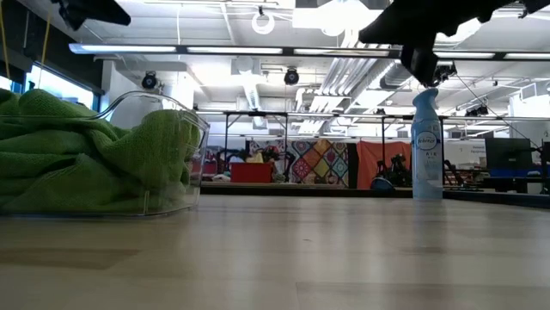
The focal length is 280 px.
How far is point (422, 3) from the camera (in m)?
0.298
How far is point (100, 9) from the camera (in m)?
0.371
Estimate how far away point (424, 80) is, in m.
0.370
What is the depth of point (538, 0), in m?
0.319
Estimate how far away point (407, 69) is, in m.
0.393
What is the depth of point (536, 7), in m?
0.325
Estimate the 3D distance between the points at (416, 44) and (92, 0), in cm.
40.9
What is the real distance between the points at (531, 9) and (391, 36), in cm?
17.7
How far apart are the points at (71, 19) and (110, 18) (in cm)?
8.2
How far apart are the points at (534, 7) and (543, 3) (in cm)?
1.0
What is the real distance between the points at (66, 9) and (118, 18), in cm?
10.4
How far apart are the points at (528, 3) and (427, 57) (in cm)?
11.7
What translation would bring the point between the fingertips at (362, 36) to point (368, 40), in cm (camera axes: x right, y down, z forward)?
0.6, 0.5, -0.2
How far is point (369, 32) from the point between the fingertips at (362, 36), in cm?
0.9
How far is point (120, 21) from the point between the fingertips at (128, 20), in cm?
1.1
